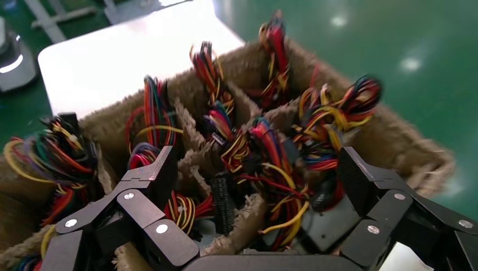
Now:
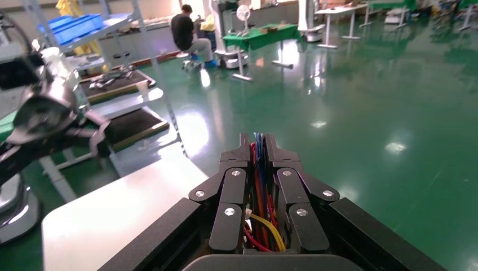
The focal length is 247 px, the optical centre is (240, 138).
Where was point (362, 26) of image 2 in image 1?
out of view
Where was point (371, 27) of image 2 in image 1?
out of view
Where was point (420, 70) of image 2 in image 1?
out of view
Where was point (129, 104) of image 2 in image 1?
out of view
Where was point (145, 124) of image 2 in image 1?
out of view
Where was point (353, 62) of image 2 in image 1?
out of view
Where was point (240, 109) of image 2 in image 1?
out of view
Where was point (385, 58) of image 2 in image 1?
out of view
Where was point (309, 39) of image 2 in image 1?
out of view
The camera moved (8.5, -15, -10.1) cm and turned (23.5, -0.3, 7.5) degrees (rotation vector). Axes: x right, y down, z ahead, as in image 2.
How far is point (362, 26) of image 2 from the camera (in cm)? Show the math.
Match in image 1: out of view, so can't triangulate
Estimated depth ≈ 572.0 cm
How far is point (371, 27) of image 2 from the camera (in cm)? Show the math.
Match in image 1: out of view, so can't triangulate
Estimated depth ≈ 547.2 cm
